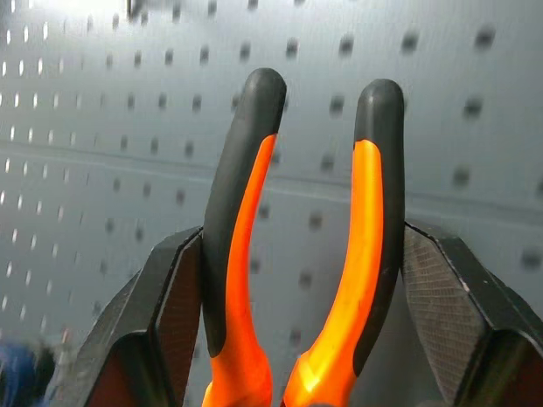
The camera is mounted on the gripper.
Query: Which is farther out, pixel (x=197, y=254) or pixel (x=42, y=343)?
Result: pixel (x=42, y=343)
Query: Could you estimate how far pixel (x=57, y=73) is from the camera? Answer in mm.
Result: around 224 millimeters
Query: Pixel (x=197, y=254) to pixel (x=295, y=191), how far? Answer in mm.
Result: around 72 millimeters
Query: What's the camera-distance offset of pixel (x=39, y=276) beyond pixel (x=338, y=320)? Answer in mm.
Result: around 135 millimeters
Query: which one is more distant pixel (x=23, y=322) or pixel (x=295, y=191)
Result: pixel (x=23, y=322)
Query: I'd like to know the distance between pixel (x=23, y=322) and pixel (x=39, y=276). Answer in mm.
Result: around 35 millimeters
